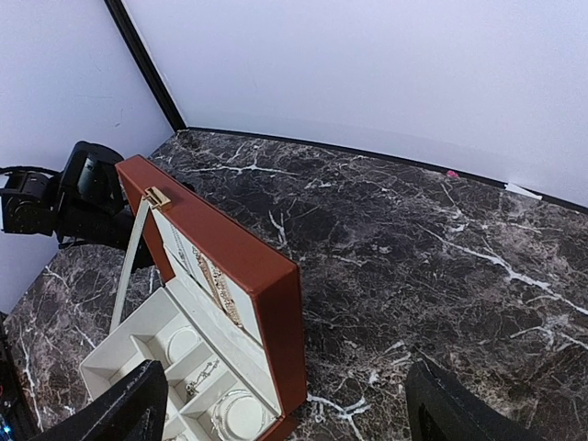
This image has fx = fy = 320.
1. Estimate the true distance between the spot at (370,334) and the spot at (53,42). Answer in cm. A rough figure will do.
Somewhere around 85 centimeters.
2. What distance separates the spot at (199,157) from the camera in cm? A rough figure will do.
I'd say 68 centimeters.
3. Check whether the spot at (105,188) lies at a greater depth than the spot at (53,42). Return a boolean.
False
4. From where the camera is, is the spot at (197,148) the more distant one compared to the spot at (370,334)? Return a boolean.
True
5. So which is further, the spot at (312,205) or the spot at (446,323)?
The spot at (312,205) sits farther back.
6. how far away is the spot at (446,323) from the spot at (312,205)
Answer in cm. A rough figure will do.
Somewhere around 26 centimeters.
